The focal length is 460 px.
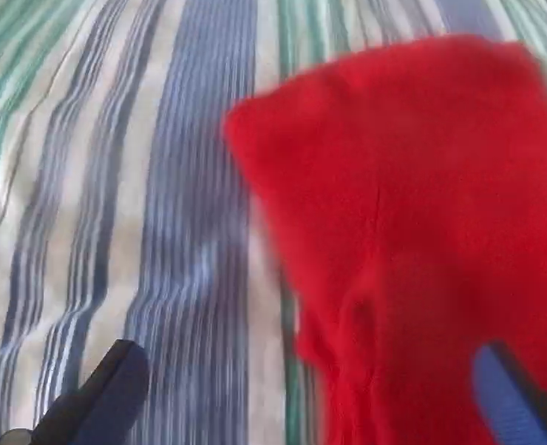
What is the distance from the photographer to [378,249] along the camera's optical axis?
0.622 ft

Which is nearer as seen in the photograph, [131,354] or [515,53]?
[131,354]

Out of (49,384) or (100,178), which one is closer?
(49,384)

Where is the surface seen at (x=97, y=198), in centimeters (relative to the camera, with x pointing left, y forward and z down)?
(8.5, 20.7, -1.1)

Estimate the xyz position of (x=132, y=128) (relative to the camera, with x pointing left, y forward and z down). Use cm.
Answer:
(7.6, 23.2, -5.0)

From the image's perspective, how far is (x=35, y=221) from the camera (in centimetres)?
19.7

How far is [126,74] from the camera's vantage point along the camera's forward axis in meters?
0.254

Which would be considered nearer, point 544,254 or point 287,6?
point 544,254

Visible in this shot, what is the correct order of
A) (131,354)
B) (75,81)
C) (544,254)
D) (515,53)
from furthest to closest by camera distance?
(515,53) > (75,81) > (544,254) > (131,354)

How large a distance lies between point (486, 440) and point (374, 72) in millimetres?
204

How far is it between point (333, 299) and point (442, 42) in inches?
7.98

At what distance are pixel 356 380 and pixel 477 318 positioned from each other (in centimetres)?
5.9

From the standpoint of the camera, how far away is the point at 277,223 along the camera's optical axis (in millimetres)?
198

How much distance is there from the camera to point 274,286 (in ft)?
0.629

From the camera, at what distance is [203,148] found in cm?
23.1

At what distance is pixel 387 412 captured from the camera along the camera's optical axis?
15.0 centimetres

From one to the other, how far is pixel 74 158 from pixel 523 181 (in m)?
0.238

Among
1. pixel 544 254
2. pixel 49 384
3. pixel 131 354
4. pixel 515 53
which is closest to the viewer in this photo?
pixel 131 354

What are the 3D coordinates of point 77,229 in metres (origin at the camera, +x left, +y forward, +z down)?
(0.091, 0.198, 0.003)

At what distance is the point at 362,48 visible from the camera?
28.9cm

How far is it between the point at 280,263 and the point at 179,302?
0.047 m

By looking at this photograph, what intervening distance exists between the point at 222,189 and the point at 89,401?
145mm

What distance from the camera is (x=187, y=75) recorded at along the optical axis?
25.8cm
